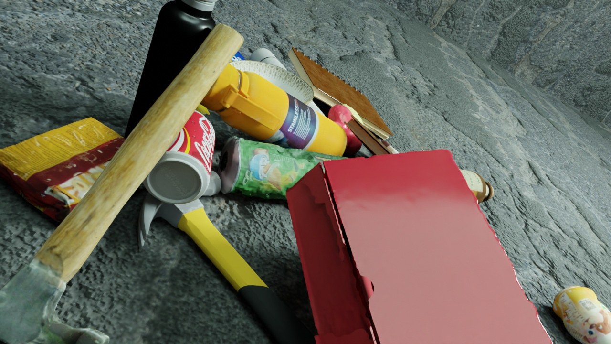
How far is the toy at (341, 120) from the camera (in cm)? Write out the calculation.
Edge pixels: (334, 105), (357, 152)
Actual size across the line of sight ≈ 9.1 cm
Size in the image = √((357 − 334)² + (152 − 105)²) = 52 px
Focal length ≈ 440 px
Distance from the camera = focal length × actual size / size in the image = 440 × 9.1 / 52 = 77.0 cm
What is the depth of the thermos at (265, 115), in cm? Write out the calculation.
Edge pixels: (217, 77), (343, 154)
Actual size across the line of sight ≈ 20.0 cm
Size in the image = √((343 − 217)² + (154 − 77)²) = 148 px
Distance from the camera = focal length × actual size / size in the image = 440 × 20.0 / 148 = 59.5 cm
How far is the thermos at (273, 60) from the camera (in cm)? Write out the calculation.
Edge pixels: (250, 56), (323, 115)
Actual size across the line of sight ≈ 17.1 cm
Size in the image = √((323 − 250)² + (115 − 56)²) = 94 px
Distance from the camera = focal length × actual size / size in the image = 440 × 17.1 / 94 = 80.0 cm
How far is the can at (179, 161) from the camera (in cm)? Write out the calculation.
Edge pixels: (211, 123), (156, 199)
Actual size across the line of sight ≈ 9.7 cm
Size in the image = √((211 − 156)² + (199 − 123)²) = 94 px
Distance from the camera = focal length × actual size / size in the image = 440 × 9.7 / 94 = 45.4 cm
